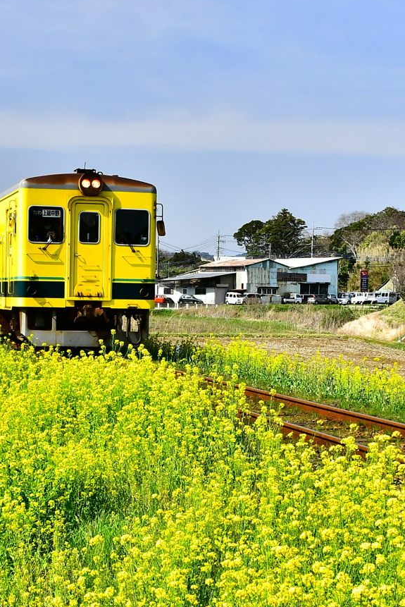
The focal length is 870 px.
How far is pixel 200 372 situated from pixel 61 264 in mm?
2912

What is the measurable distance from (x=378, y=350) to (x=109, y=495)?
19.8 m

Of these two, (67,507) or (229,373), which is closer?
(67,507)

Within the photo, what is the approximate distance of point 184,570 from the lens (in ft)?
13.6

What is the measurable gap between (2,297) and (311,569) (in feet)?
39.1

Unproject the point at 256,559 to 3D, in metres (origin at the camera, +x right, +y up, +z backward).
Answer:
(0.29, -1.34, -4.53)

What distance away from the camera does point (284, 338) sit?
102 feet

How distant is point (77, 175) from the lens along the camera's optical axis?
1450 cm

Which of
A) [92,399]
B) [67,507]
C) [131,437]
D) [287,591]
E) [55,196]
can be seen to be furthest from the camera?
[55,196]

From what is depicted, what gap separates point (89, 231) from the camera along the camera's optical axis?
14693mm

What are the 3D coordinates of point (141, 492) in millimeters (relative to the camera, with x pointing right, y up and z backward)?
(-451, -1412, -6438)

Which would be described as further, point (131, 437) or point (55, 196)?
point (55, 196)

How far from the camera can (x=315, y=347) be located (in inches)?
1047

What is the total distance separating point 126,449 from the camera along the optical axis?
7057 millimetres

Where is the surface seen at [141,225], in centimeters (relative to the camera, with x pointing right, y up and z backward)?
(-105, 132, -1509)

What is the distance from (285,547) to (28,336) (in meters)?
10.7

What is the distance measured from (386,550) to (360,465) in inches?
75.5

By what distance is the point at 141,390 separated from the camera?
9.56 metres

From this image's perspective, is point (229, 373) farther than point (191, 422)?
Yes

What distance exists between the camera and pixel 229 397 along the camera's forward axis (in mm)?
9866

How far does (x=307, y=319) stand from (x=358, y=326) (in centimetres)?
488

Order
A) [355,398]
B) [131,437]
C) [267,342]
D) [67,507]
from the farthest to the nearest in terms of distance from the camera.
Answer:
[267,342]
[355,398]
[131,437]
[67,507]

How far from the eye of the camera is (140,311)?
50.0 ft
